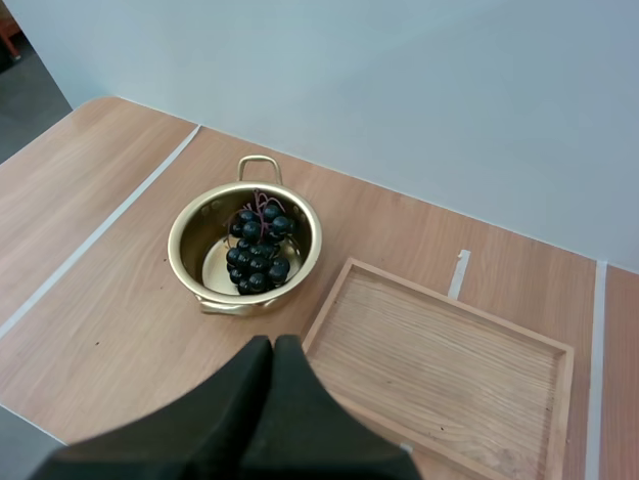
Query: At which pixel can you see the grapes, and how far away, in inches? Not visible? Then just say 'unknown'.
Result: (257,253), 17.2 inches
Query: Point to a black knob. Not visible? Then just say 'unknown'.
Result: unknown
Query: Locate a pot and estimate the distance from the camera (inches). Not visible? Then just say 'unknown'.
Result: (189,243), 18.0 inches
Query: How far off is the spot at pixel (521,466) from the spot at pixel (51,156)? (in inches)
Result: 28.5 inches
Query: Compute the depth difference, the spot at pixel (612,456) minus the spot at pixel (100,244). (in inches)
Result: -5.3 inches
